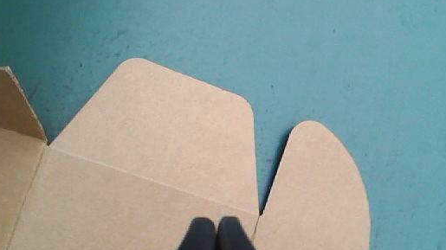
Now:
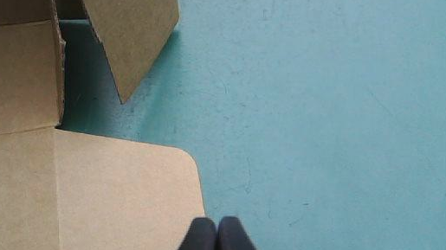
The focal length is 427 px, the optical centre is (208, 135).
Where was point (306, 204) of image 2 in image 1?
out of view
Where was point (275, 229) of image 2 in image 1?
out of view
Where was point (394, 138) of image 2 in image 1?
out of view
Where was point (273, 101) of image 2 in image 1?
out of view
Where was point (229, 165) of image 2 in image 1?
out of view
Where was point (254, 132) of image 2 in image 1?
out of view
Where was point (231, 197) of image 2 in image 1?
out of view
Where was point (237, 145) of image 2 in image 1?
out of view
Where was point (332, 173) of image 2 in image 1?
out of view
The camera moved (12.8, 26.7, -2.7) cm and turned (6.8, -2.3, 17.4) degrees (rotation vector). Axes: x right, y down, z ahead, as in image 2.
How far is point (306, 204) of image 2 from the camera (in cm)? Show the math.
Same point in image 1: out of view, so can't triangulate
Estimated depth ~ 31.0 cm
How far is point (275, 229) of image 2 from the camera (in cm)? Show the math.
Same point in image 1: out of view, so can't triangulate
Estimated depth ~ 30.3 cm
